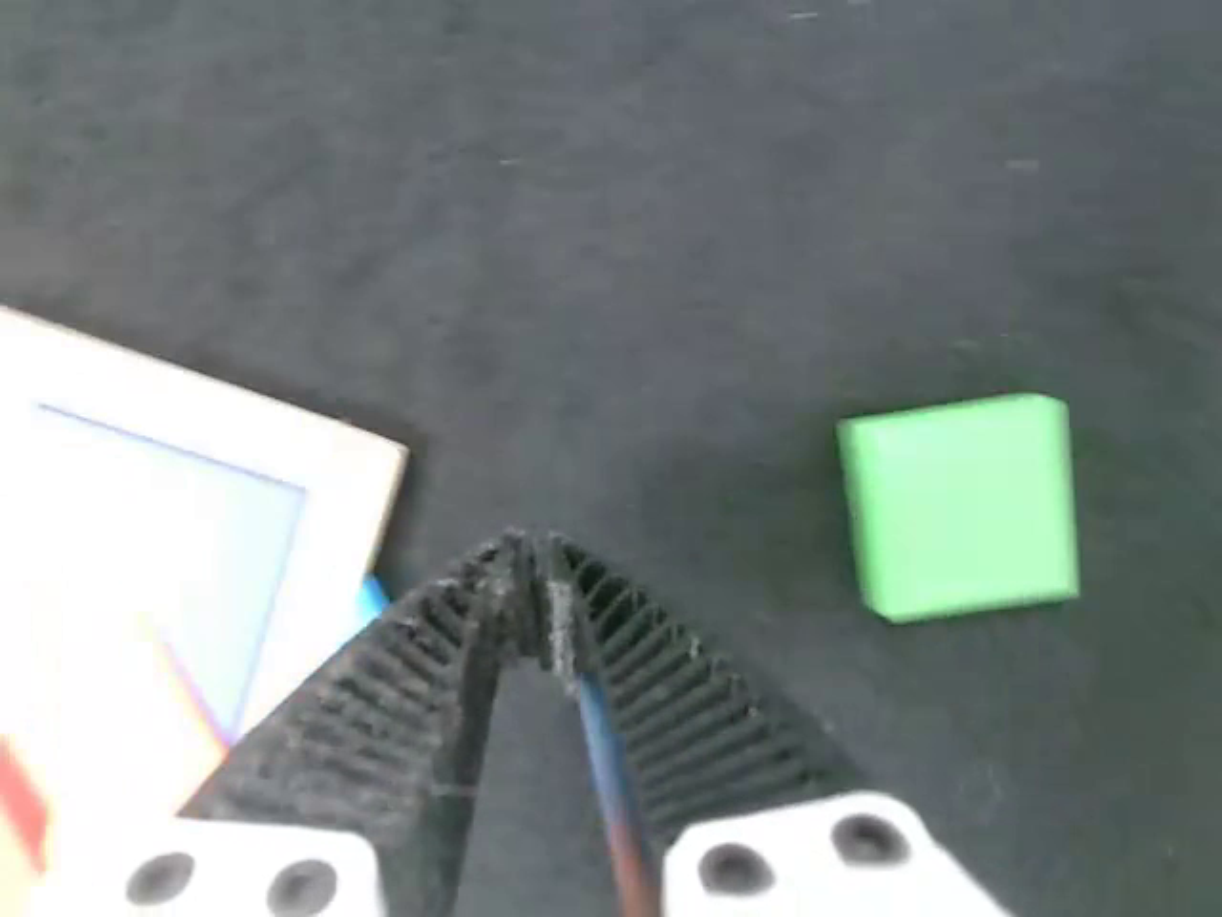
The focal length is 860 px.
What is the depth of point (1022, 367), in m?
0.160
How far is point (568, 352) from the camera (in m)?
0.153
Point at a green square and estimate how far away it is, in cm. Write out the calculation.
Location: (961, 503)
Endpoints: (950, 404), (978, 612)
Apparent span = sqrt((978 - 950)^2 + (612 - 404)^2) = 210 px
Physical span ≈ 3.7 cm
Distance from the camera = focal length * physical span / apparent span = 860 * 3.7 / 210 = 15.2 cm
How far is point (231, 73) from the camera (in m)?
0.146
